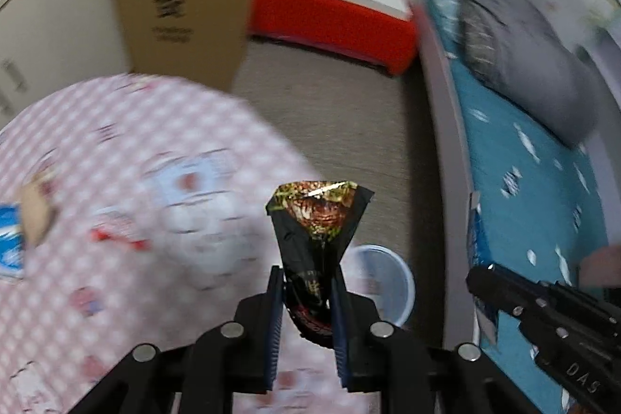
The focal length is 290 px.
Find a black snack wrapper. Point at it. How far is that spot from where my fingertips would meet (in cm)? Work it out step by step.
Where the fingertips would meet: pixel (303, 277), depth ≈ 13.1 cm
Black snack wrapper: pixel (315, 217), depth ≈ 11.8 cm
Forward = object depth - fingertip depth = 11.8 - 13.1 = -1.3 cm
Right of the fingertips ≈ 0.5 cm
Down from the fingertips ≈ -2.8 cm
Distance = √(forward² + right² + down²) = √((-1.3)² + 0.5² + (-2.8)²) = 3.1 cm
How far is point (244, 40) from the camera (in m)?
1.091
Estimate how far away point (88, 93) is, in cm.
26.2
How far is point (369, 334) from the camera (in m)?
0.075
